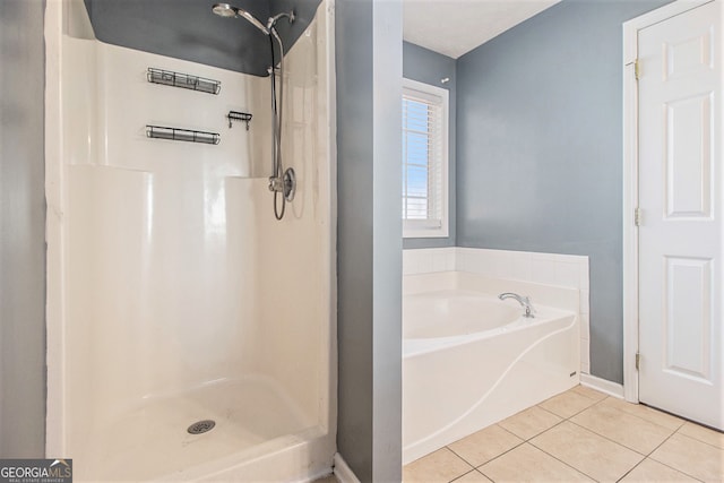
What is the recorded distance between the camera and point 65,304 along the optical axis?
38.3 inches

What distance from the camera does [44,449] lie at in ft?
3.02

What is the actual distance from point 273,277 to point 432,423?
1116mm

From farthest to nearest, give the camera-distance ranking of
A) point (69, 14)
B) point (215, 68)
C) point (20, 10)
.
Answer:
point (215, 68) → point (69, 14) → point (20, 10)

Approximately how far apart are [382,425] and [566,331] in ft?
4.90

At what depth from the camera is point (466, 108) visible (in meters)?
2.99

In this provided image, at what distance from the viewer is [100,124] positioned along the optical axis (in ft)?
5.72

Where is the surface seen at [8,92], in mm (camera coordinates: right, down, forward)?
(-815, -344, 801)

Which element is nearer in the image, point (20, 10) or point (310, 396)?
point (20, 10)

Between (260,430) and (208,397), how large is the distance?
0.51 metres

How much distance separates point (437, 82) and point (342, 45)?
185 cm

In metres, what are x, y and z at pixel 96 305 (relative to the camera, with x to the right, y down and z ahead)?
(-1.29, 0.31, 1.69)

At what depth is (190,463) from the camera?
52.8 inches

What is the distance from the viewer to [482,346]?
1.69 metres

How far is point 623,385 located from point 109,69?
327 cm

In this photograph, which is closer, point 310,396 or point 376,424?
point 376,424

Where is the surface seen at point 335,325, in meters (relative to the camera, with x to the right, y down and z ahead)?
(-0.11, 0.34, 1.43)

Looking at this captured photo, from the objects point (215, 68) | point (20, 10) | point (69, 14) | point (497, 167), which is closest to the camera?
point (20, 10)

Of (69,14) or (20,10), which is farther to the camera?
(69,14)

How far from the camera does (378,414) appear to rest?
1.20 meters

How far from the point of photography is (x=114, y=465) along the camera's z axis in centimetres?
133

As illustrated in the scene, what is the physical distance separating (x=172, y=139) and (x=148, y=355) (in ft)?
3.87

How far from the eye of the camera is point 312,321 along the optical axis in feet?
5.04
